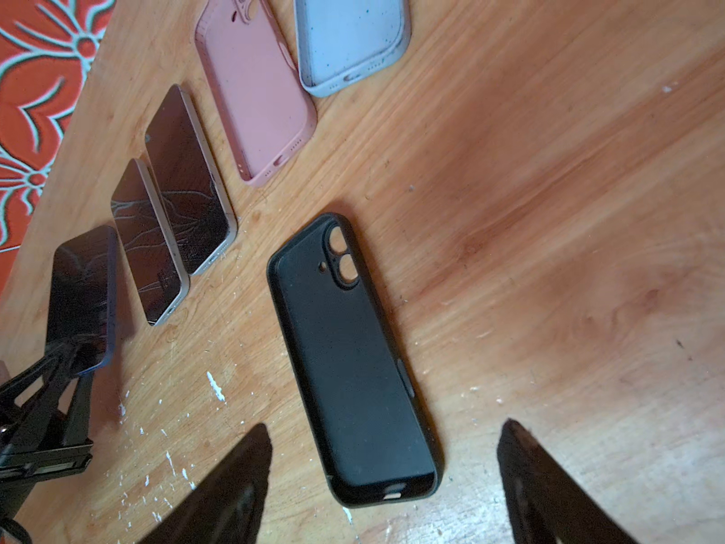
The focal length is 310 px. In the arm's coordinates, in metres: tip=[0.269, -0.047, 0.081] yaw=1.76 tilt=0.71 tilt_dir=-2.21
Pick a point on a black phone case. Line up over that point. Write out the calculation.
Black phone case: pixel (370, 427)
Spot straight below the gripper: (451, 374)
Offset right in the image ≈ -0.048 m
Offset up in the image ≈ -0.036 m
Image right, in the arm's axes = (cos(yaw), sin(yaw)) = (cos(1.76), sin(1.76)) = (-0.188, 0.982)
Image up, in the arm's axes = (-sin(yaw), cos(yaw)) = (-0.982, -0.188)
Move = offset right × image right + offset up × image up = -0.048 × (-0.188, 0.982) + (-0.036) × (-0.982, -0.188) = (0.044, -0.040) m
Target = tip + move = (0.269, -0.047) + (0.044, -0.040) = (0.313, -0.087) m
Length of the move = √(0.044² + (-0.040)²) = 0.059 m
Lined up before the move (within 0.02 m)? 0.059 ≥ 0.02, so no
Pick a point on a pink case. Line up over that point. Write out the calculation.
Pink case: pixel (265, 104)
Spot straight below the gripper: (451, 374)
Offset right in the image ≈ -0.129 m
Offset up in the image ≈ 0.159 m
Image right, in the arm's axes = (cos(yaw), sin(yaw)) = (cos(1.76), sin(1.76)) = (-0.188, 0.982)
Image up, in the arm's axes = (-sin(yaw), cos(yaw)) = (-0.982, -0.188)
Move = offset right × image right + offset up × image up = -0.129 × (-0.188, 0.982) + 0.159 × (-0.982, -0.188) = (-0.132, -0.157) m
Target = tip + move = (0.269, -0.047) + (-0.132, -0.157) = (0.137, -0.204) m
Length of the move = √((-0.132)² + (-0.157)²) = 0.205 m
Lined up before the move (within 0.02 m)? 0.205 ≥ 0.02, so no
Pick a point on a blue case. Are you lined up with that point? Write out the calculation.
Blue case: pixel (352, 35)
Spot straight below the gripper: (451, 374)
Offset right in the image ≈ -0.054 m
Offset up in the image ≈ 0.178 m
Image right, in the arm's axes = (cos(yaw), sin(yaw)) = (cos(1.76), sin(1.76)) = (-0.188, 0.982)
Image up, in the arm's axes = (-sin(yaw), cos(yaw)) = (-0.982, -0.188)
Move = offset right × image right + offset up × image up = -0.054 × (-0.188, 0.982) + 0.178 × (-0.982, -0.188) = (-0.165, -0.086) m
Target = tip + move = (0.269, -0.047) + (-0.165, -0.086) = (0.104, -0.133) m
Length of the move = √((-0.165)² + (-0.086)²) = 0.186 m
Lined up (within 0.02 m)? 0.186 ≥ 0.02, so no
